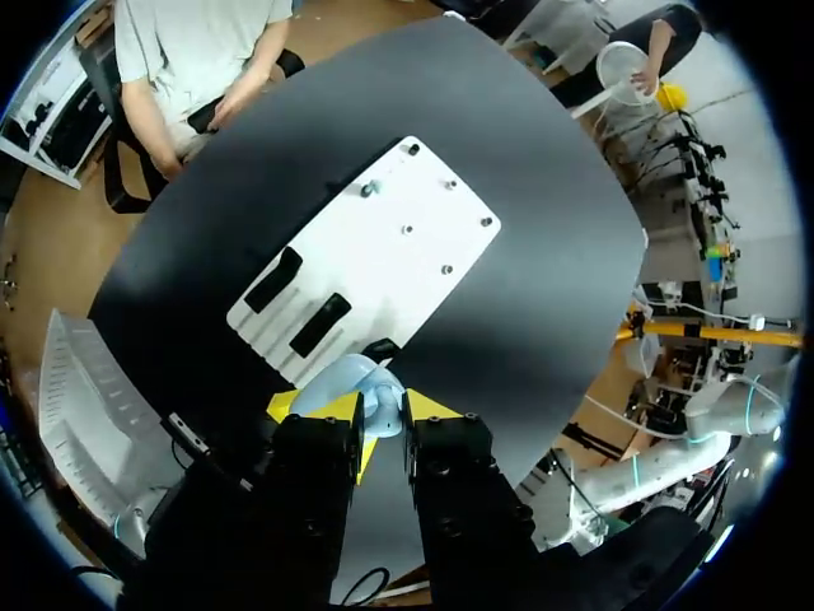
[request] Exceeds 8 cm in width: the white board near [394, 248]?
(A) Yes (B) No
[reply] (A)
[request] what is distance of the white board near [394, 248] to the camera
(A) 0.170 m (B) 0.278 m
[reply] (B)
